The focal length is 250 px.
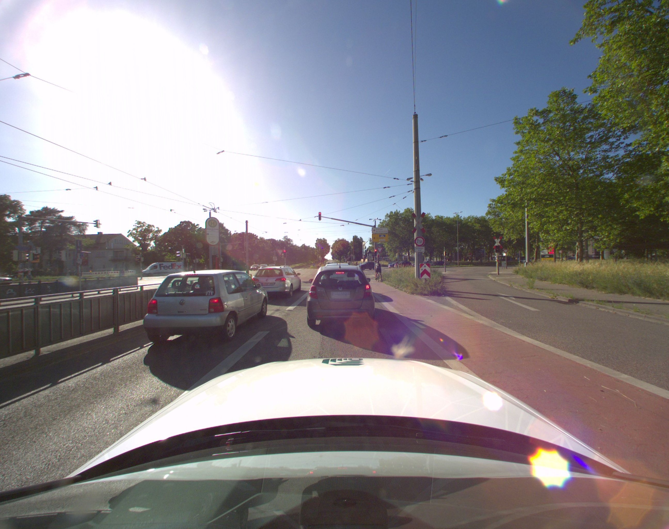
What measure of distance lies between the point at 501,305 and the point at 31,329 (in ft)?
38.5

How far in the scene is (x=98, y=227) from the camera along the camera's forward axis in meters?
27.8

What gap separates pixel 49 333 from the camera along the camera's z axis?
14.2ft

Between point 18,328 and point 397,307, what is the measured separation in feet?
27.9

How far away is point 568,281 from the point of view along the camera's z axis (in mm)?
14025

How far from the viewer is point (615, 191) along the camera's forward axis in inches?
709

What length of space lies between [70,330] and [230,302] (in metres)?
2.81

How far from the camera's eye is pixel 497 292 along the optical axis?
12733 mm

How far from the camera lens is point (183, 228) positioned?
6349 cm

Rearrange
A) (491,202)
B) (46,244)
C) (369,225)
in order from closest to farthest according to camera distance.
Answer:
(491,202) < (369,225) < (46,244)

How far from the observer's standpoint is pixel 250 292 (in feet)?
20.8

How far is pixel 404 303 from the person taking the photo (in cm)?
953

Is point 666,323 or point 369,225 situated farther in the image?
point 369,225

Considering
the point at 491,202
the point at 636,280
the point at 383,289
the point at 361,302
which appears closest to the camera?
the point at 361,302

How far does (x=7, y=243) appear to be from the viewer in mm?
57063

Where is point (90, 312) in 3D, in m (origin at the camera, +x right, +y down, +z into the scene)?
(-5.01, 0.98, 5.06)

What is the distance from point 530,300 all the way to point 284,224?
19145 millimetres

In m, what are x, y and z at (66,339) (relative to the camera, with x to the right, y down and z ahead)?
(-4.96, 1.37, 4.55)

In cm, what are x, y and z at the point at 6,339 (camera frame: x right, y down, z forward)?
(-496, 113, 373)

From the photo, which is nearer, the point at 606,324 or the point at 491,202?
the point at 606,324

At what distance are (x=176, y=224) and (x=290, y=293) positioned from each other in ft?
225

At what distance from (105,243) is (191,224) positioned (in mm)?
32631

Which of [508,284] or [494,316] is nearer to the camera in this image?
[494,316]
